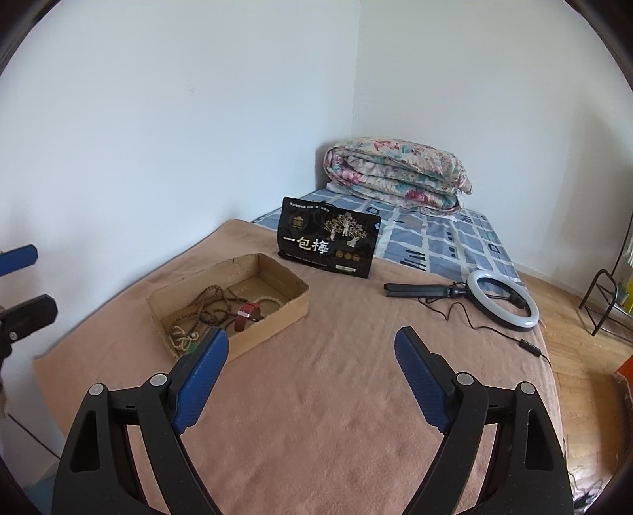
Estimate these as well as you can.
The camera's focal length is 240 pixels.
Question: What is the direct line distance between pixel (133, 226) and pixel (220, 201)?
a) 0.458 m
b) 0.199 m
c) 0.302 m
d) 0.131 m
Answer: c)

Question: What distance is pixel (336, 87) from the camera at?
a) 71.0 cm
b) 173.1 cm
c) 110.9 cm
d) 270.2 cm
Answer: c)

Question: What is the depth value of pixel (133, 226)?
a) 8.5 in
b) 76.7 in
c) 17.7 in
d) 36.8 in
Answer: c)

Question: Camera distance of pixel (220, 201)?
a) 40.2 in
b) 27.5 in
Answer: b)

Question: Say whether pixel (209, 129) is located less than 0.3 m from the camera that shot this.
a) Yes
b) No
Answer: b)

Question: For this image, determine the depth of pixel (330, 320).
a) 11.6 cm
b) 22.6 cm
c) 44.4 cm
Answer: c)

